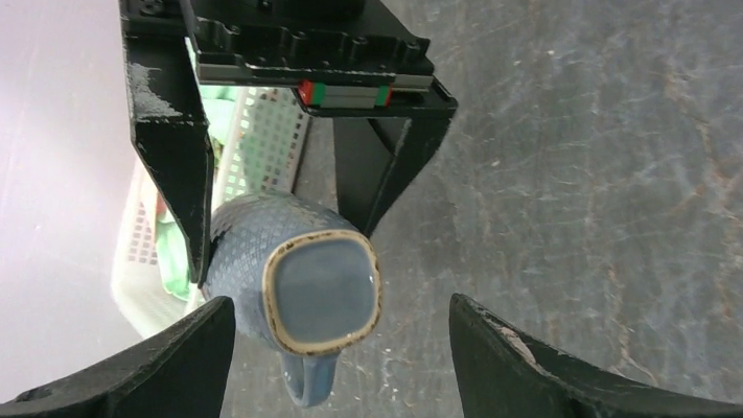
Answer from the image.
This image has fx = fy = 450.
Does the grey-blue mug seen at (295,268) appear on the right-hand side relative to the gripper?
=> no
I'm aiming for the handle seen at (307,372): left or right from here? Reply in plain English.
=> Relative to my fingers, the handle seen at (307,372) is on my left.
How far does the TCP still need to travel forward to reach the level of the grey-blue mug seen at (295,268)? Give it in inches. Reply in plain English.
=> The remaining forward travel before the fingers are even with the grey-blue mug seen at (295,268) is 0.3 inches.
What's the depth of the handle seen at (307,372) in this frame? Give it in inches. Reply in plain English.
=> In this image, the depth of the handle seen at (307,372) is roughly 7.1 inches.
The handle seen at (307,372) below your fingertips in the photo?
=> Yes.
